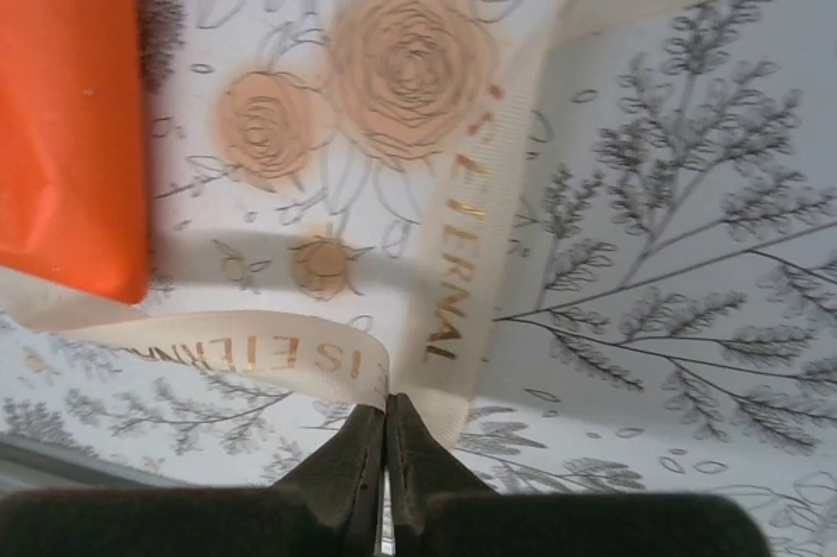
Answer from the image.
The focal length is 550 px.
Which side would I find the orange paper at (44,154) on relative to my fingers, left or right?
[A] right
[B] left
[B]
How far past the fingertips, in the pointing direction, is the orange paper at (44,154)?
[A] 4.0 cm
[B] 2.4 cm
[A]
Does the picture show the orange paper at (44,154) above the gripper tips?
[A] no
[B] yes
[B]
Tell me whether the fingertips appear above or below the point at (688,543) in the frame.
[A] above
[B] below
[A]
